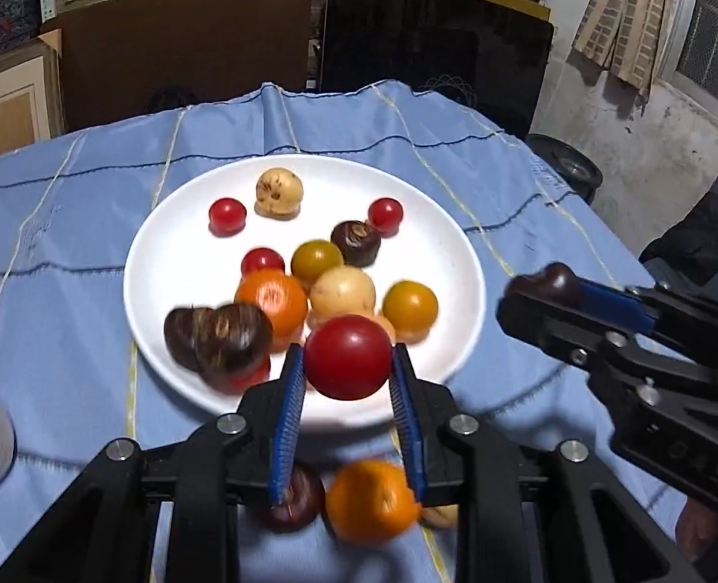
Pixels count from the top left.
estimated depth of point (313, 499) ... 16.3 centimetres
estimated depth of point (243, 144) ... 39.5 centimetres
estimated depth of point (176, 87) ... 93.1 centimetres
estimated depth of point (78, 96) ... 78.4 centimetres
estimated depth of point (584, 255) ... 34.3 centimetres
